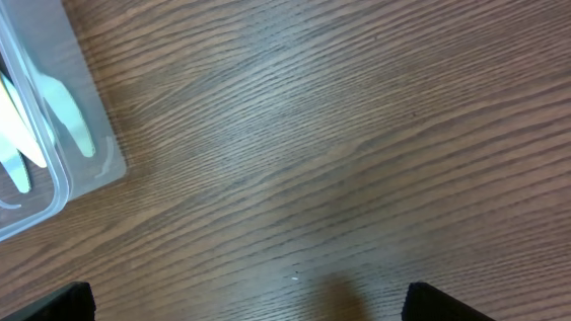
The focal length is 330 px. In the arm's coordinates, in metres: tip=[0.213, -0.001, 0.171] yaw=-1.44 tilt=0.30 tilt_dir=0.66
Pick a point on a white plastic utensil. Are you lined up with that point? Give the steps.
White plastic utensil: pixel (6, 126)
Spot straight below the gripper: (278, 185)
Error right in the image ≈ -0.246 m
Error up in the image ≈ 0.046 m
Image right, in the arm's axes = (cos(yaw), sin(yaw)) = (cos(-1.44), sin(-1.44)) = (0.130, -0.991)
Image up, in the arm's axes = (-sin(yaw), cos(yaw)) = (0.991, 0.130)
Move = error right × image right + error up × image up = -0.246 × (0.130, -0.991) + 0.046 × (0.991, 0.130) = (0.014, 0.250) m
Goal = tip + move = (0.213, -0.001) + (0.014, 0.250) = (0.227, 0.249) m
Distance to move = √(0.014² + 0.250²) = 0.250 m
Lined up (within 0.02 m)? 0.250 ≥ 0.02, so no
